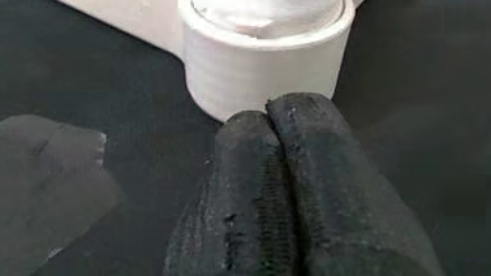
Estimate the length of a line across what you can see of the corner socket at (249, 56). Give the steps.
True size ≈ 4.6 cm
Edge pixels: (184, 64), (346, 45)
Size in the image = sqrt((346 - 184)^2 + (64 - 45)^2) = 163 px
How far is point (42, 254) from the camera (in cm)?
12.6
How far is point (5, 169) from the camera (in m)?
0.147
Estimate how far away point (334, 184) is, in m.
0.068
